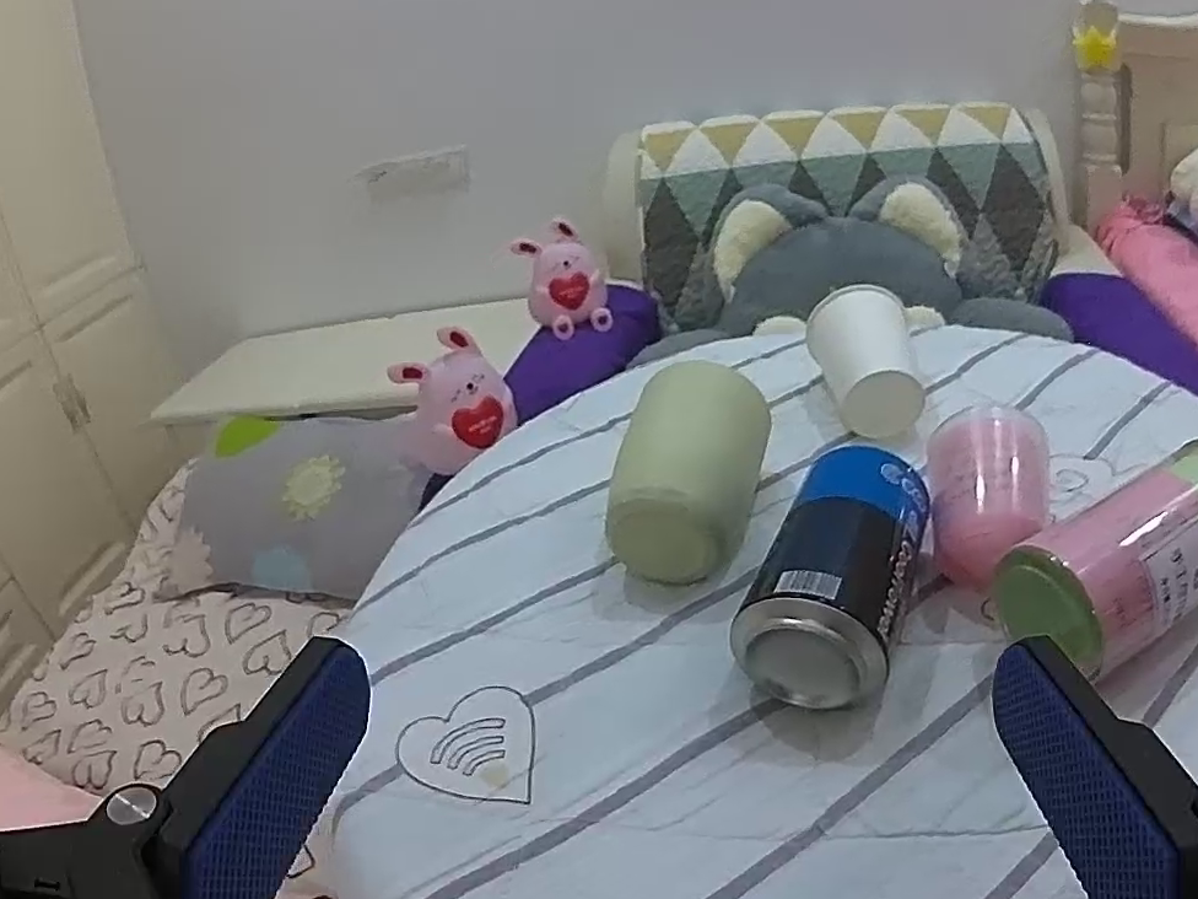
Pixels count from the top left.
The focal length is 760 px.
To reach the white paper cup near x=859, y=329, which vertical direction in the picture must the blue can near x=818, y=623 travel?
up
If the white paper cup near x=859, y=329 is the reference, is the blue can near x=818, y=623 farther from the camera or closer?
closer
Given a maximum jaw aperture of 4cm, is the blue can near x=818, y=623 too wide to be grasped between the jaws?
yes
